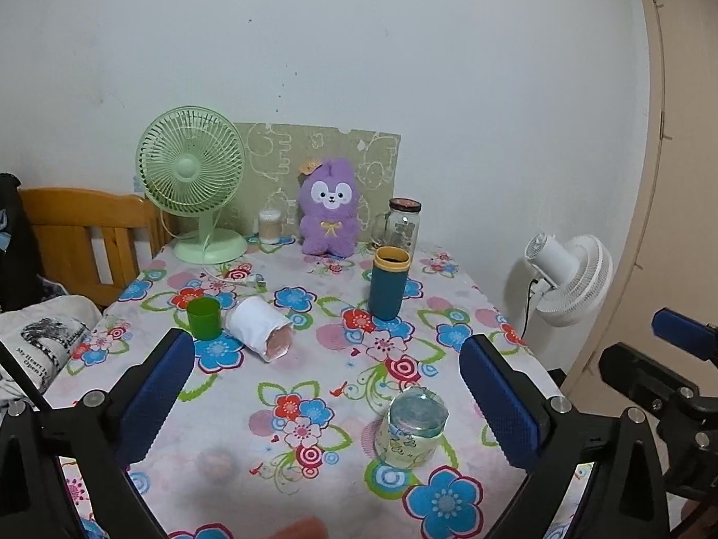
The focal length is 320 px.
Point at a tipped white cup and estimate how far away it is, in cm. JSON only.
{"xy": [260, 328], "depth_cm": 38.5}
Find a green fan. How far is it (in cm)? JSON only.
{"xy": [192, 189], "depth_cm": 54.8}
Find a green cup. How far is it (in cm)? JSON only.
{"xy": [203, 318], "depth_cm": 40.8}
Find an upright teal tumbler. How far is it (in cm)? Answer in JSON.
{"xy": [389, 283], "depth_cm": 48.1}
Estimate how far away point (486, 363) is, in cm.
8.8
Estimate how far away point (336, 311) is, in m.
0.524
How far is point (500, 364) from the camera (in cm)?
8.4
